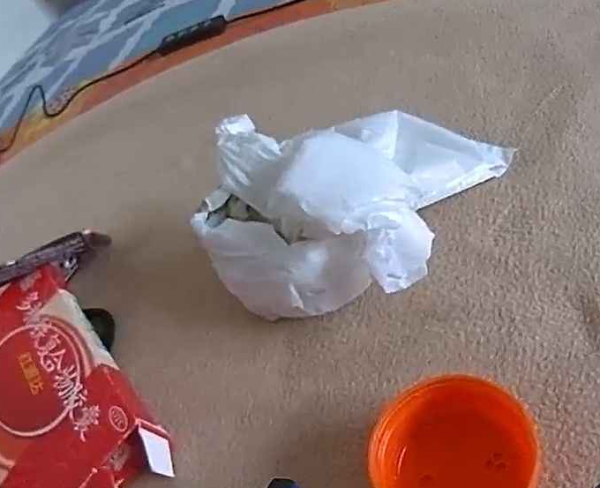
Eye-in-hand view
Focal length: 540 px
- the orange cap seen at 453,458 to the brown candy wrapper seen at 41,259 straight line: 219mm.
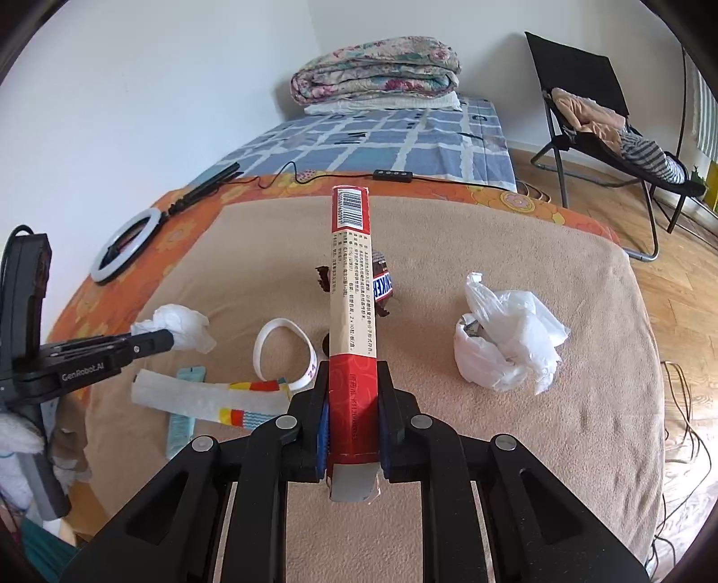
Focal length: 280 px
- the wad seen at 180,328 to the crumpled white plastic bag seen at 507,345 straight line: 254mm.
